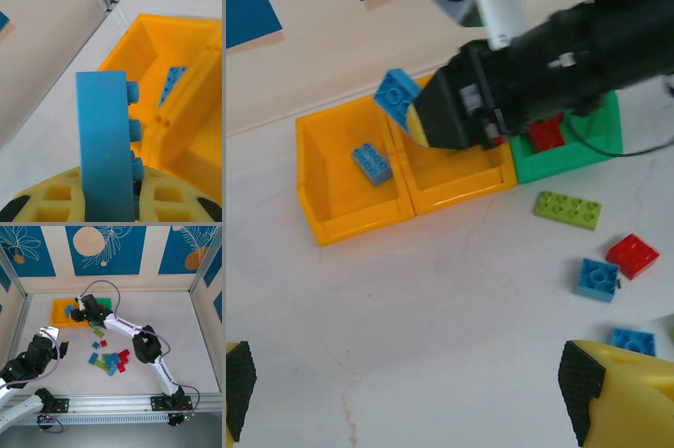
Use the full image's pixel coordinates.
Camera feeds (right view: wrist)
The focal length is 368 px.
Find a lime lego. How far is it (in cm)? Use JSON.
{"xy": [568, 207], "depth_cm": 40.6}
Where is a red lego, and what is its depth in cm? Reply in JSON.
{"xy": [545, 133], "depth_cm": 44.5}
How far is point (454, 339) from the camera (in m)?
0.365
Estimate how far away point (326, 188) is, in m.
0.505
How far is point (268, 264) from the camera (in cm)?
47.0
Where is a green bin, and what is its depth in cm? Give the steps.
Location: (565, 161)
Endpoints: (515, 168), (620, 120)
Apparent size = √((620 − 515)² + (168 − 120)²) = 115 px
True size ≈ 12.3 cm
Distance from the camera = focal length × true size / apparent size = 368 × 12.3 / 115 = 39.4 cm
